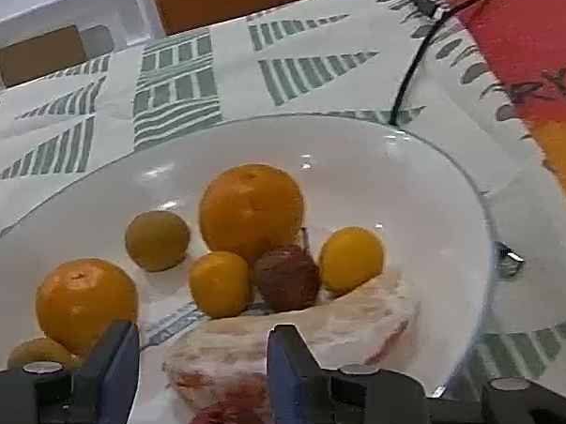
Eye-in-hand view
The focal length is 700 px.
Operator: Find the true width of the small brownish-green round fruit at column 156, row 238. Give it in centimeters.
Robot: Around 2.8 centimeters.
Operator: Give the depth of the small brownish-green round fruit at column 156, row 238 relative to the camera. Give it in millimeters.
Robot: Around 295 millimeters.
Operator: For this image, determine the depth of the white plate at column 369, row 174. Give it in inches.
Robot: Around 10.7 inches.
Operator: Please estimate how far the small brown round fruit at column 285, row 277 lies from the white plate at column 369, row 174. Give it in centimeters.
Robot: Around 5.8 centimeters.
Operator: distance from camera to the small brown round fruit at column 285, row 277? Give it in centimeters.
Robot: Around 24.4 centimeters.
